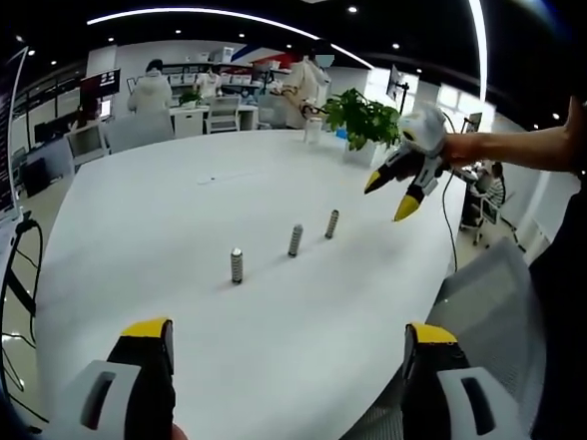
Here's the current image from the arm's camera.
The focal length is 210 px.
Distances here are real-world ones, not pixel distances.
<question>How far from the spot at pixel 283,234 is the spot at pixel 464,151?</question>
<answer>My estimate is 0.373 metres.</answer>
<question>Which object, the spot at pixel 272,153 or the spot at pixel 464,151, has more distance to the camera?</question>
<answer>the spot at pixel 272,153</answer>
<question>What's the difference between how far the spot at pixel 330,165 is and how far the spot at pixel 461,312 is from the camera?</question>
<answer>Around 0.545 metres deeper.</answer>
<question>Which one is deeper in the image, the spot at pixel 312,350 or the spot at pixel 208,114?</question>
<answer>It's the spot at pixel 208,114.</answer>
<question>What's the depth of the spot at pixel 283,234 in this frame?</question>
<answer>Somewhere near 0.389 metres.</answer>
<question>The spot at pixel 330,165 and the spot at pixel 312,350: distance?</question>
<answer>0.706 metres</answer>
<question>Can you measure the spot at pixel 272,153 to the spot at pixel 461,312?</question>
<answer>I get 0.813 metres.</answer>
